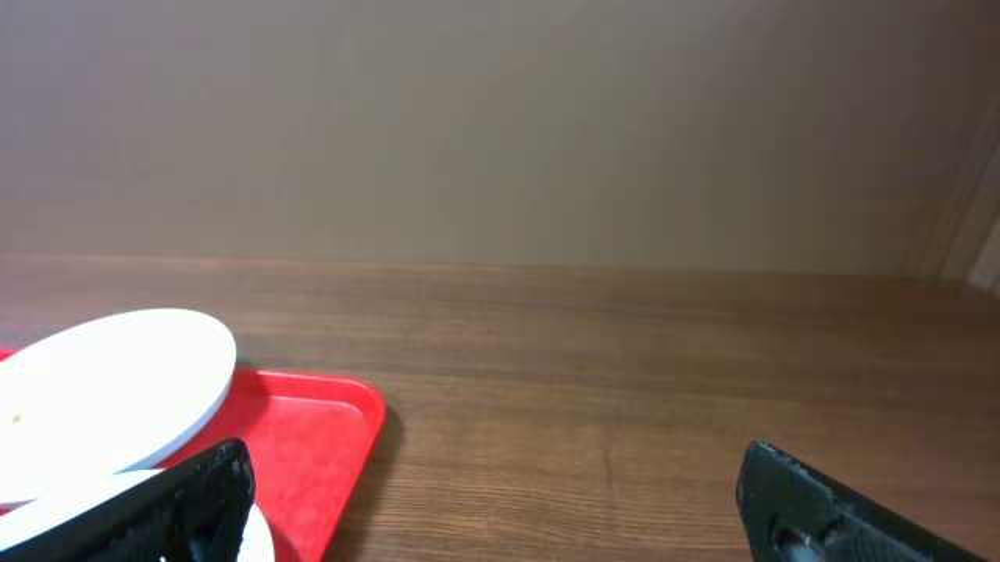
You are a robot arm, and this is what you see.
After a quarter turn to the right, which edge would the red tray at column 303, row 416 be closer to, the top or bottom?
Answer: Top.
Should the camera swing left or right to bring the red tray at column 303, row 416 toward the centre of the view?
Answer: Left.
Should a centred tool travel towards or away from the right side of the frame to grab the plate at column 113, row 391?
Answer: Away from.
